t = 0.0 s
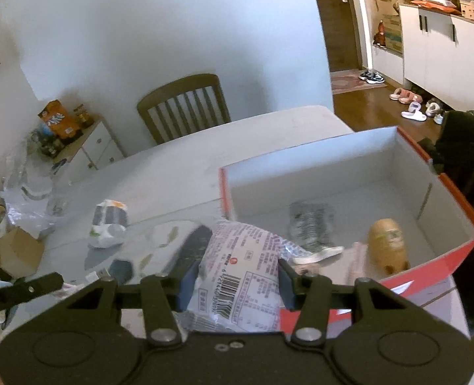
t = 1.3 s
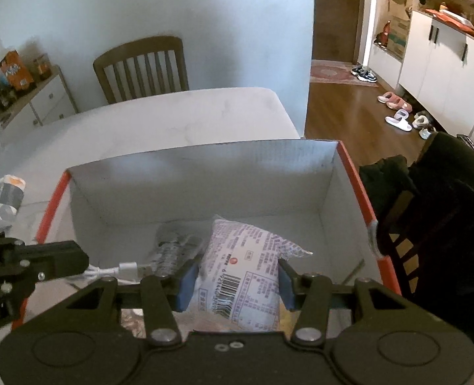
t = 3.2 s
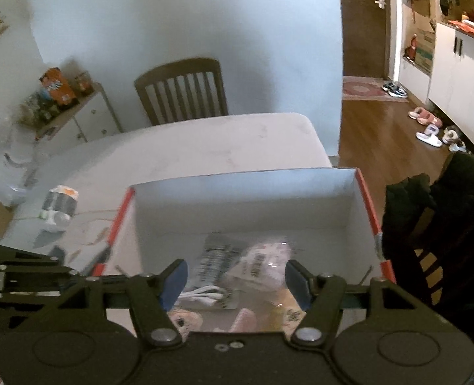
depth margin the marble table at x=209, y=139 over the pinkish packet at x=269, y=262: 29.1 centimeters.
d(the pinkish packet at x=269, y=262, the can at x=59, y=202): 45.5 centimeters.
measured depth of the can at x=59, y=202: 42.7 centimeters.
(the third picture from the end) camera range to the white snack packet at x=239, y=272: 12.8 centimeters.
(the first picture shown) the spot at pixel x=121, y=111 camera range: 122.7 centimeters.
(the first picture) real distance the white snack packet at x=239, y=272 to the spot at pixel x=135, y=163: 63.4 centimeters.
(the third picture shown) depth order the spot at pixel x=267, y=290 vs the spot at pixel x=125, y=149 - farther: The spot at pixel x=125, y=149.
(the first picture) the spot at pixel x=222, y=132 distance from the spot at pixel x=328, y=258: 44.8 centimeters.
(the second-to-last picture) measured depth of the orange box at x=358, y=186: 17.2 centimeters.
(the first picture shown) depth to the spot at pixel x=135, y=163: 67.3 centimeters.
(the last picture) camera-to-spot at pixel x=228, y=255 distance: 30.6 centimeters.
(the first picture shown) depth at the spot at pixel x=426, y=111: 162.1 centimeters.
